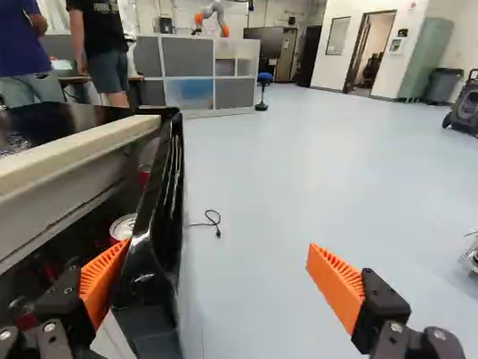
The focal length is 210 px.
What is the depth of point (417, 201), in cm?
166.4
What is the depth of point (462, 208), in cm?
159.7
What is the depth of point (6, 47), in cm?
128.3
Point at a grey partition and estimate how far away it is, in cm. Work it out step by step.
Position in the image: (190, 70)
Edges: (163, 57), (213, 57)
Span in the image = 213 - 163 = 50 px
True span ≈ 79.2 cm
Depth = focal length × true span / span in the image = 210 × 79.2 / 50 = 332.6 cm
